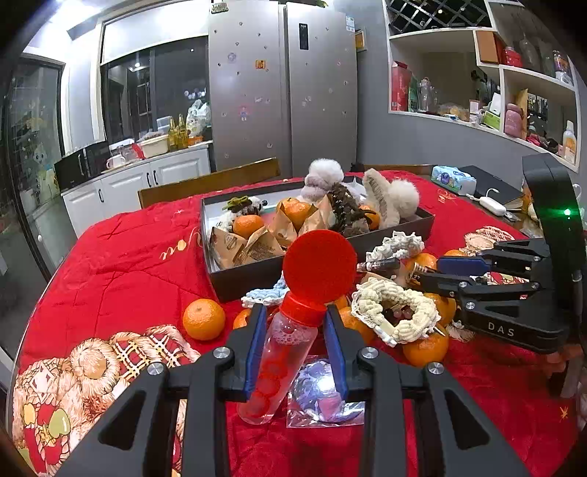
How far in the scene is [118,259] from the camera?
27.1 cm

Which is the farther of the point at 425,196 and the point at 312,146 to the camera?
the point at 312,146

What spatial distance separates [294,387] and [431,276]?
0.145 m

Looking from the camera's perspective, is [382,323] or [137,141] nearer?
[382,323]

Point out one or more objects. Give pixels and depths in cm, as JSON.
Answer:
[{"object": "chair", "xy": [209, 182], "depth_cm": 70.3}, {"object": "red cap", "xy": [320, 267], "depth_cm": 10.5}, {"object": "loose tangerine", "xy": [204, 318], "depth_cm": 16.8}, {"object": "dark box", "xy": [235, 283], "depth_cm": 20.5}]

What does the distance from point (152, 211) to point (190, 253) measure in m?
0.249

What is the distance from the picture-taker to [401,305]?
6.40 inches

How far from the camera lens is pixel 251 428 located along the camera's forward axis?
113mm

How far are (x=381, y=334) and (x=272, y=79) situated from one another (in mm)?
1293

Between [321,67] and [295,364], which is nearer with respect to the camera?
[295,364]

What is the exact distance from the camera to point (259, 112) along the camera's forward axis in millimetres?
1040

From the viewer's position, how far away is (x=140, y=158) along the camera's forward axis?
1307mm

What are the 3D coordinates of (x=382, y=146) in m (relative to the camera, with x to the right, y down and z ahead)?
(0.539, -0.641, 1.191)

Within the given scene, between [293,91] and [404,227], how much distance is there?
3.816 feet

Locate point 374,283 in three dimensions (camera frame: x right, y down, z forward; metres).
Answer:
(0.063, 0.025, 0.168)

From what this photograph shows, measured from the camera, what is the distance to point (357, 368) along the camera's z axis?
0.072 m

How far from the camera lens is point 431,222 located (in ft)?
0.943

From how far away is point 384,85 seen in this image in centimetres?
97.3
